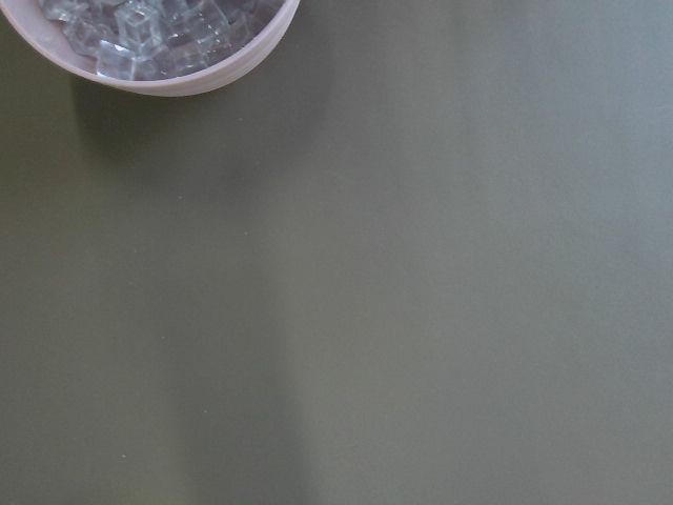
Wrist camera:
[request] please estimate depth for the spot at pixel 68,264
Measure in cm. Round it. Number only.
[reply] 37
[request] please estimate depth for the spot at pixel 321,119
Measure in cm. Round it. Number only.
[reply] 37
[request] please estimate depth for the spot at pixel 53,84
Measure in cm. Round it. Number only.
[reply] 37
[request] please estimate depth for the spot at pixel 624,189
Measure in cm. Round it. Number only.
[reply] 37
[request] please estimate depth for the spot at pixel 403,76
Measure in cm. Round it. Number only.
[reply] 37
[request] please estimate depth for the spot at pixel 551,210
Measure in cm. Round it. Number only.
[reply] 37
